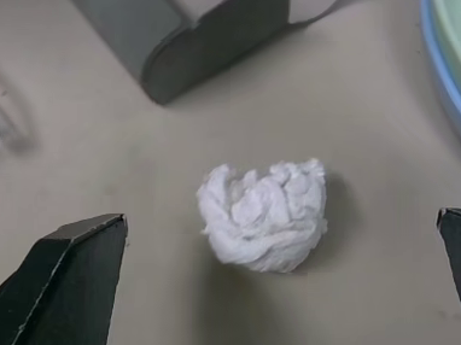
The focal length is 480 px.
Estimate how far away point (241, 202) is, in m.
0.124
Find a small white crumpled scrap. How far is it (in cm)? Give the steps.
Location: (264, 214)
Opposite edges: (204, 221), (325, 213)
Size in pixels = √((325 - 204)² + (221 - 213)²) = 121 px
True size ≈ 3.1 cm
Depth = focal length · true size / size in pixels = 480 · 3.1 / 121 = 12.3 cm
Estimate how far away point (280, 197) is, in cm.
12.2
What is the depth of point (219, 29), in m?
0.143
